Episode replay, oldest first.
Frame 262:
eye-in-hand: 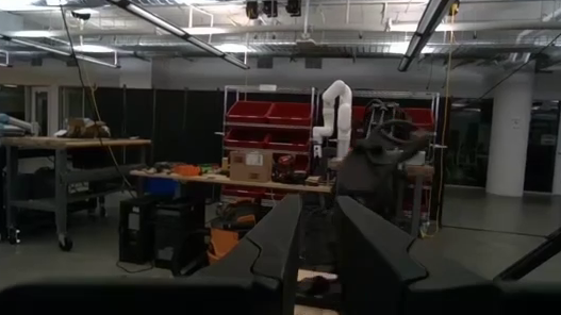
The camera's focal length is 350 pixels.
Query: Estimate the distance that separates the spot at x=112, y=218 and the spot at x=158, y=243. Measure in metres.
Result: 1.56
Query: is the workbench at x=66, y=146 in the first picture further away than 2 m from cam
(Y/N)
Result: Y
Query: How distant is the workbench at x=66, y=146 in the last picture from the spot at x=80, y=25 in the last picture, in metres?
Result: 2.40
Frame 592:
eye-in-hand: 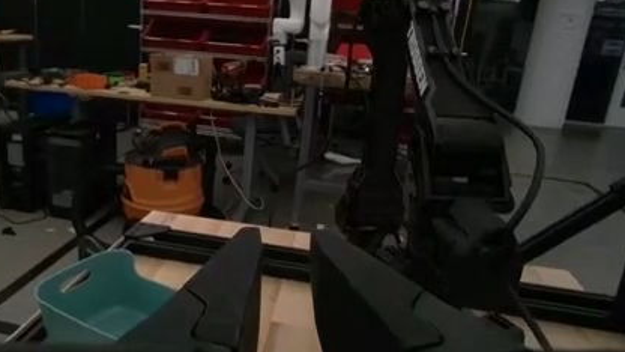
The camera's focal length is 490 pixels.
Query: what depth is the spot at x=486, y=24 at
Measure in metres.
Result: 5.00
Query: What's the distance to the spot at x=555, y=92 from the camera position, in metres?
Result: 5.19
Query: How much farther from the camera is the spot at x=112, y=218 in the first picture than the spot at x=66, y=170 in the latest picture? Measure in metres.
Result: 1.46
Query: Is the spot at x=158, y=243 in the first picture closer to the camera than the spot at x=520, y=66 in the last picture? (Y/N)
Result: Y
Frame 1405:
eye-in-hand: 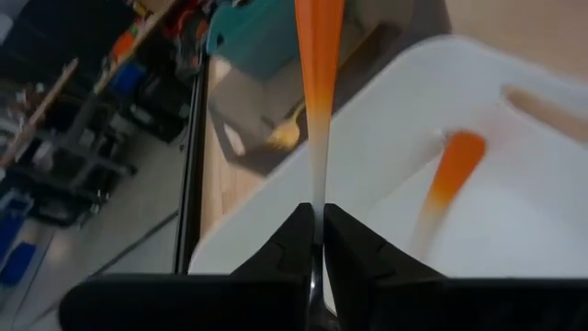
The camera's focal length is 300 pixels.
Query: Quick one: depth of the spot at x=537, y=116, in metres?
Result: 0.17
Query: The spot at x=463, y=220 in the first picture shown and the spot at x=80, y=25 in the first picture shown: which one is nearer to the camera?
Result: spot at x=463, y=220 in the first picture shown
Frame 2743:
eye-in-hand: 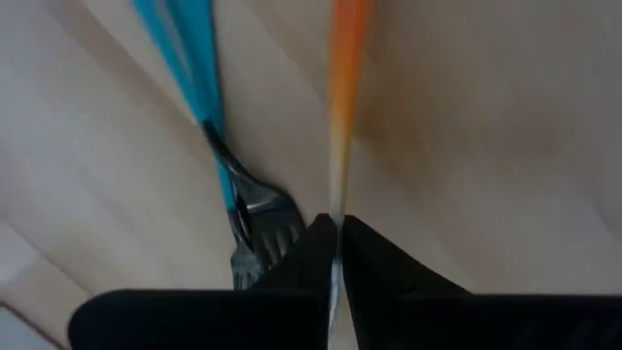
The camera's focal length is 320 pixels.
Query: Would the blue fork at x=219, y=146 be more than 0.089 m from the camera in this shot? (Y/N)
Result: Y
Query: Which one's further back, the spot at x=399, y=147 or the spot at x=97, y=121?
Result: spot at x=97, y=121
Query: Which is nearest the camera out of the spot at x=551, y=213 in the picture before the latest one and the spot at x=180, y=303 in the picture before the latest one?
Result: spot at x=180, y=303 in the picture before the latest one
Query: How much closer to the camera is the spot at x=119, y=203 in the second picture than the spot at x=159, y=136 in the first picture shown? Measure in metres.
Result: 1.68
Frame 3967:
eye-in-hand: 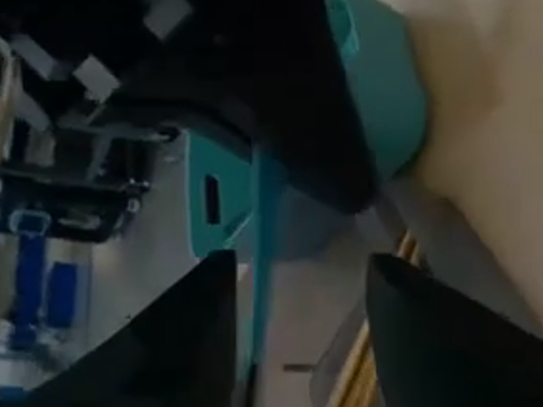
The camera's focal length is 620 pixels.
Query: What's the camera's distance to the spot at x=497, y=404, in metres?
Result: 0.06
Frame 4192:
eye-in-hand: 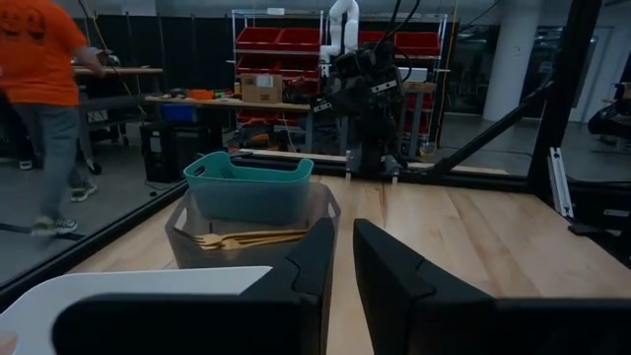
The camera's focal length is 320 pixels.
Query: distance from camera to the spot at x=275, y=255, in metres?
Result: 0.40
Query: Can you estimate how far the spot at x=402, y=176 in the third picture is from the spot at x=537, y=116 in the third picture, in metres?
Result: 0.08
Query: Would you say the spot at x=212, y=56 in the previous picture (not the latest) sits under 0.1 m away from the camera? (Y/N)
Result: N
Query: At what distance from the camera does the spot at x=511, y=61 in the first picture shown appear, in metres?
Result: 4.68
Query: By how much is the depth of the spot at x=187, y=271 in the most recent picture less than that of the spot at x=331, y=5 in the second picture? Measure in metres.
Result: 2.17
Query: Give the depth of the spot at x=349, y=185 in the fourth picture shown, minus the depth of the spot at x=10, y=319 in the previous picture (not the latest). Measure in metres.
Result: -3.86
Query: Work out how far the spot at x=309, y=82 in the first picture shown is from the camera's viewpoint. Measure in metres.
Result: 5.01
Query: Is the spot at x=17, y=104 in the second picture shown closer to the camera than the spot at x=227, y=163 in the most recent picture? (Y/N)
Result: N
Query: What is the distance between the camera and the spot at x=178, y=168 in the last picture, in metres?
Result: 2.95
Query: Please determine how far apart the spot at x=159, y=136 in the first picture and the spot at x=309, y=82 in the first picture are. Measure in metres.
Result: 2.23
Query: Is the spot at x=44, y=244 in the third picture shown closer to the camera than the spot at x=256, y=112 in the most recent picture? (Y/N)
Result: N
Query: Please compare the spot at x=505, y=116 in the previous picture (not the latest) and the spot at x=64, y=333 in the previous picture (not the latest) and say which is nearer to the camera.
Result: spot at x=505, y=116 in the previous picture (not the latest)
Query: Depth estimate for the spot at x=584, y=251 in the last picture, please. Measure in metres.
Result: 0.47
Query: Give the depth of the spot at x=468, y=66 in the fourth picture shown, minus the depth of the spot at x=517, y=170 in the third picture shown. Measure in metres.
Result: -0.07
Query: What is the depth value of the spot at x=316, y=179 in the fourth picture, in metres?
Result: 0.11
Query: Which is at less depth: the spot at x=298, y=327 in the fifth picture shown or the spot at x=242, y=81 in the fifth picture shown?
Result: spot at x=242, y=81 in the fifth picture shown
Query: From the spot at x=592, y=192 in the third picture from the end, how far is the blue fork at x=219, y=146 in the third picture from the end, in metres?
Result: 0.12
